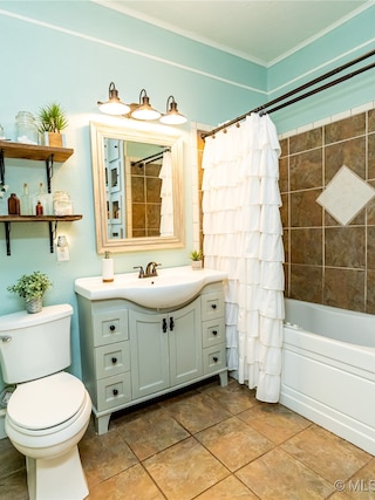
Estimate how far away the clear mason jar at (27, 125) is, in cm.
179.1
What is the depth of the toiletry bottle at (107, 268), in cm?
202.3
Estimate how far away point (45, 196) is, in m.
1.868
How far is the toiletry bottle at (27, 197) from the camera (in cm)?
186.5
